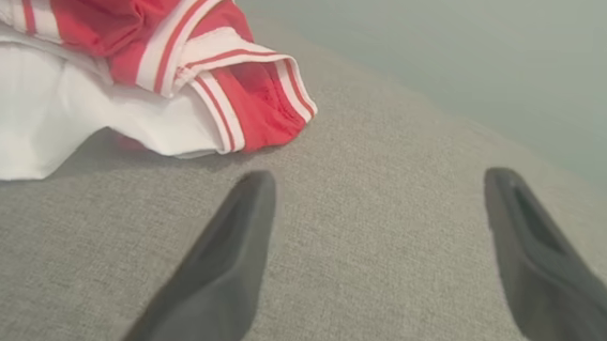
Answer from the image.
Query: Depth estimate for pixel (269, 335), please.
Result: 0.233 meters.
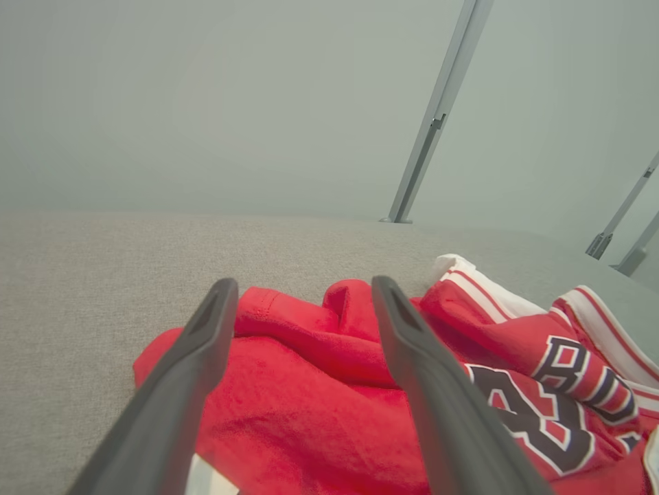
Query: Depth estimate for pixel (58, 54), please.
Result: 0.449 meters.
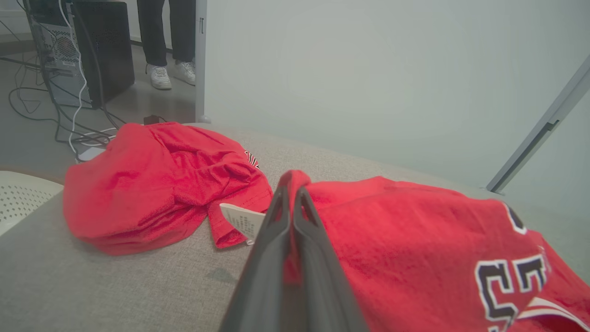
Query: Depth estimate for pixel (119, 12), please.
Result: 1.084 meters.
